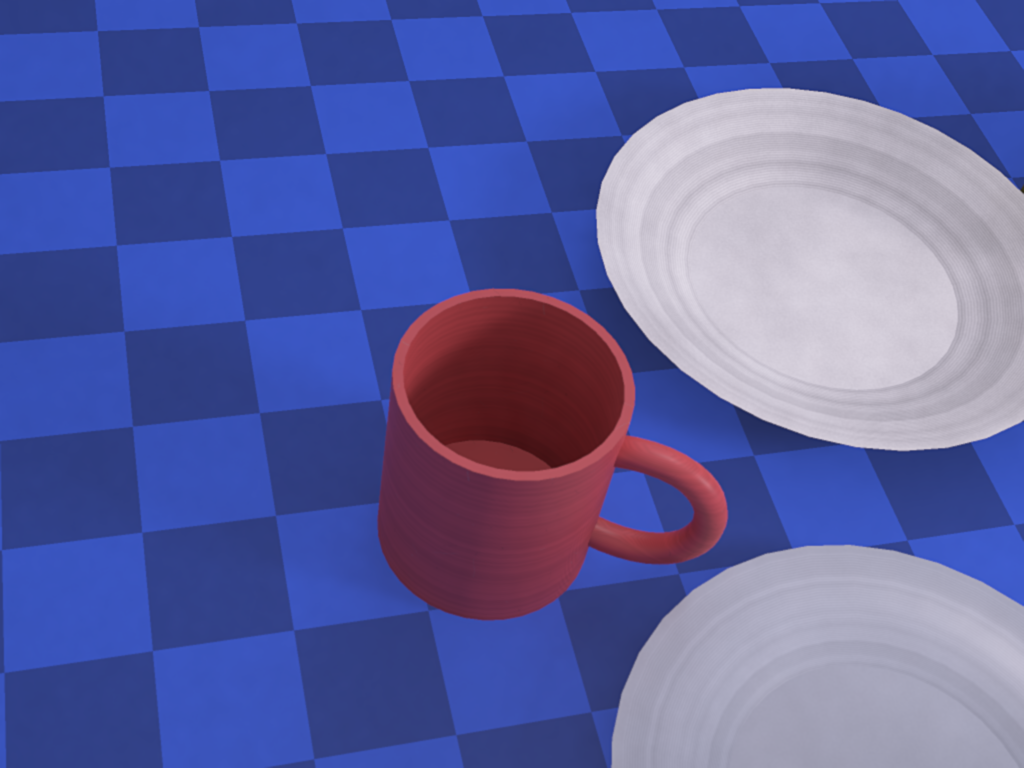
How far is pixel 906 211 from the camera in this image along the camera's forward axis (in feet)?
1.860

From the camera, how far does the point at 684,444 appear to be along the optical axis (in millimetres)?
484

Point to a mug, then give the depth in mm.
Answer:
(518, 415), 455 mm

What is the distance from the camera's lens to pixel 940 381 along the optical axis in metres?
0.509

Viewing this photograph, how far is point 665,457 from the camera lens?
39.3cm

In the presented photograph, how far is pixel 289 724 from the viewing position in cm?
40.1

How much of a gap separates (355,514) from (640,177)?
0.186 metres

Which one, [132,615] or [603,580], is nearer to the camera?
[132,615]

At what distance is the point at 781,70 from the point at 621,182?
138mm

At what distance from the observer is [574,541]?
0.412 metres

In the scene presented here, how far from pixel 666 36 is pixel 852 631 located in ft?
1.015

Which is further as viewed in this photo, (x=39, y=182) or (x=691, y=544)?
(x=39, y=182)

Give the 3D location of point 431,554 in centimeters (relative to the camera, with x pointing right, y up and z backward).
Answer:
(-2.4, -5.1, -41.0)

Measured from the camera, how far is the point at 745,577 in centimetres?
43.4

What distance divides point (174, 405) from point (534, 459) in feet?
0.405

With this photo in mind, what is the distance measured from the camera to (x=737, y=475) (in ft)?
1.571

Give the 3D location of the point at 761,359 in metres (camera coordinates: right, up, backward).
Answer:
(0.092, 0.009, -0.509)
